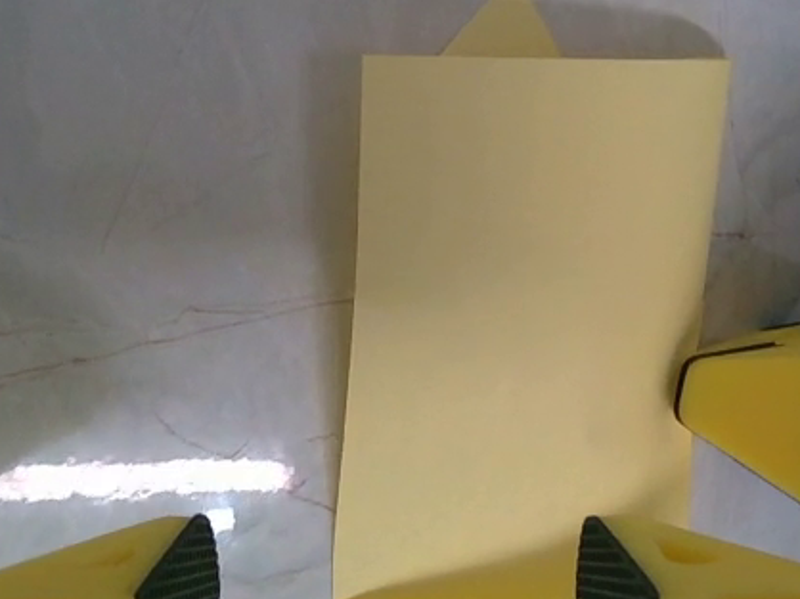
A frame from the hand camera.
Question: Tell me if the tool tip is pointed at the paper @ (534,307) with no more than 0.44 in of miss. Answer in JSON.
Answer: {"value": false}

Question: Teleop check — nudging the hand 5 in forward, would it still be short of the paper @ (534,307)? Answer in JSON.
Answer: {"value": false}

